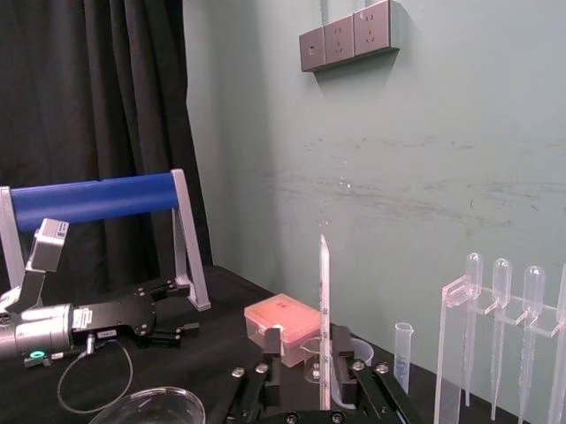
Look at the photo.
d(the surface at <287, 45>, the surface at <417, 317>) ... 77.9 centimeters
d(the surface at <232, 45>, the surface at <409, 293>) ... 95.6 centimeters
d(the surface at <286, 232>, the surface at <445, 107>) ... 62.2 centimeters
